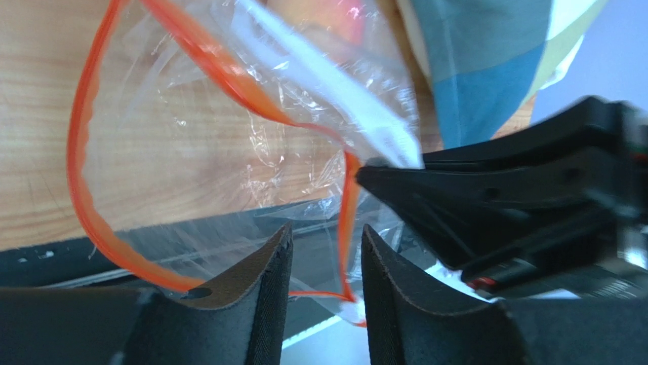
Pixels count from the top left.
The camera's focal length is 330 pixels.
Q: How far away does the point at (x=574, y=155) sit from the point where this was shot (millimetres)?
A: 125 mm.
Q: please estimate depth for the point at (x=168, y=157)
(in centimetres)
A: 23.5 cm.
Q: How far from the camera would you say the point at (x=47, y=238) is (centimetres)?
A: 20.0 cm.
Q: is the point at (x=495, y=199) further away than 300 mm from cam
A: No.
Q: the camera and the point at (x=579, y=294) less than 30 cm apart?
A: Yes.
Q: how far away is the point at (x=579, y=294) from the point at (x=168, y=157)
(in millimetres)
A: 251 mm.
